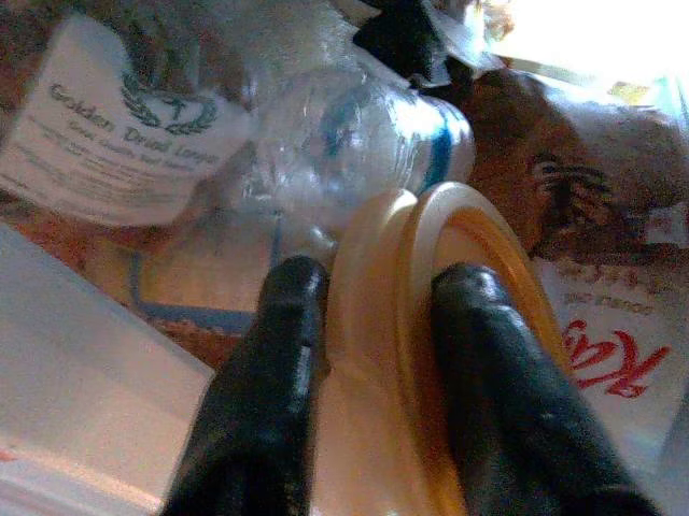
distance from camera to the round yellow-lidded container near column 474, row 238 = 14.5 centimeters
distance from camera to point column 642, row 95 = 36.5 centimeters
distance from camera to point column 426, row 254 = 9.6 centimeters
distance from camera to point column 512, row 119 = 27.1 centimeters
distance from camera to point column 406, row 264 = 8.9 centimeters
